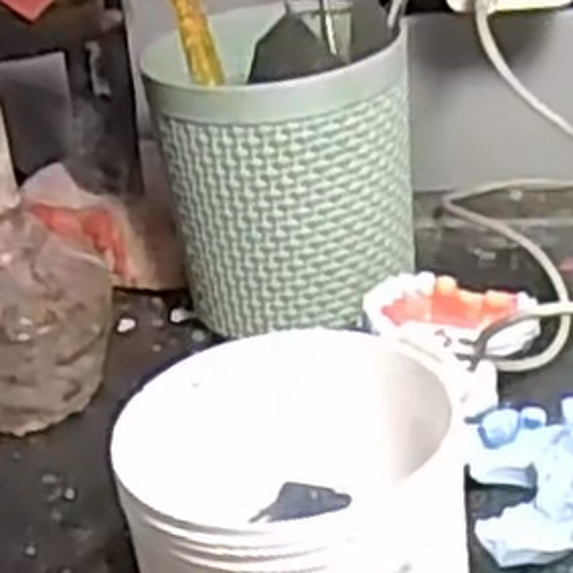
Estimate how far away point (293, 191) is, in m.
0.469
